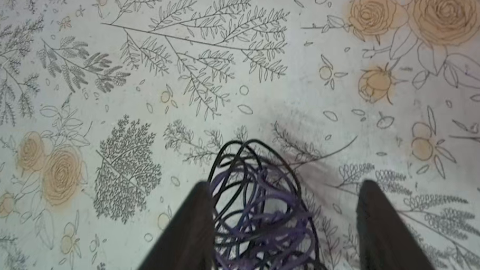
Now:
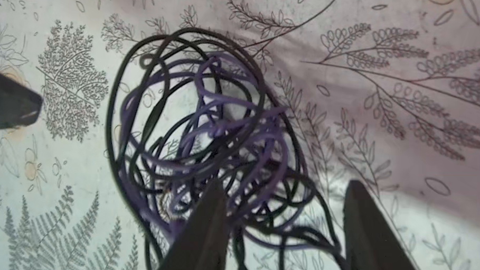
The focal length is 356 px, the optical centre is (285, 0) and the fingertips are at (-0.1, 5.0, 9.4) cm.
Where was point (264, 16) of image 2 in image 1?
[299, 144]
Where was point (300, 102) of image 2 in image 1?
[319, 215]
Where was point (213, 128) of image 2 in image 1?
[261, 218]
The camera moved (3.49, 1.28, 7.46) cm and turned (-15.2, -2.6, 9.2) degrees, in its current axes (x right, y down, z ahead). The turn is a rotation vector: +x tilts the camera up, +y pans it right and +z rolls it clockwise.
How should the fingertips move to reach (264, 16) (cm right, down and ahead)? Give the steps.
In image 1: (299, 144)
Lens distortion: small
Without the rotation = (299, 144) rotated by (15.2, 2.6, -9.2) degrees = (328, 38)
Shift in x = 328 − 264 = 64 px
Pixels from centre = 328 − 285 = 43 px
Depth = (focal length × move right − pixels from centre × move ahead) ÷ shift = (356 × 3.49 − 43 × 7.46) ÷ 64 = (1242.44 − 320.78) ÷ 64 = 921.66 ÷ 64 = 14.4 cm
Right of the camera = (x − centre x) × depth ÷ focal length = (264 − 285) × 14.4 ÷ 356 = -0.8 cm
Down from the camera = (y − centre y) × depth ÷ focal length = (16 − 0) × 14.4 ÷ 356 = 0.6 cm
From the fingertips = (right, down, depth) − fingertips = (-0.8, 0.6, 14.4) − (-0.1, 5.0, 9.4) = (-0.7, -4.4, 5.0) cm
Between the fingers? no
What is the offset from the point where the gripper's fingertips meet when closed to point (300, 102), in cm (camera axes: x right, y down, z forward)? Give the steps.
In image 1: (319, 215)
Lens distortion: small
Without the rotation = (319, 215) rotated by (15.2, 2.6, -9.2) degrees = (354, 95)
Shift in x = 354 − 300 = 54 px
Pixels from centre = 354 − 285 = 69 px
Depth = (focal length × move right − pixels from centre × move ahead) ÷ shift = (356 × 3.49 − 69 × 7.46) ÷ 54 = (1242.44 − 514.74) ÷ 54 = 727.7 ÷ 54 = 13.5 cm
Right of the camera ≈ 0.6 cm
Down from the camera ≈ 3.6 cm
From the fingertips = (right, down, depth) − fingertips = (0.6, 3.6, 13.5) − (-0.1, 5.0, 9.4) = (0.7, -1.4, 4.1) cm
Between the fingers? no
